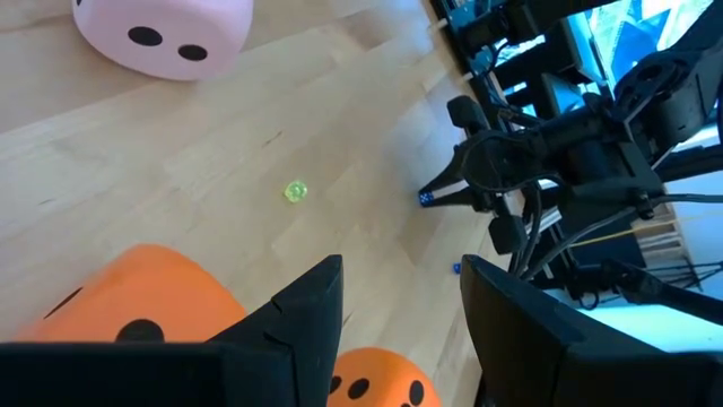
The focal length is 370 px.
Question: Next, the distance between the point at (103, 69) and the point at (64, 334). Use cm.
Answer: 16 centimetres.

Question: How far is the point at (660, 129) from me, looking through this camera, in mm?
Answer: 319 millimetres.

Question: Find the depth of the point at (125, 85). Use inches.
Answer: 9 inches.

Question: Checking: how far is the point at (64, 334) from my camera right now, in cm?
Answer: 13 centimetres.

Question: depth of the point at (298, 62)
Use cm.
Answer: 33 centimetres.

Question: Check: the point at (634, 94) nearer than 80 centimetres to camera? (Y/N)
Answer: Y.

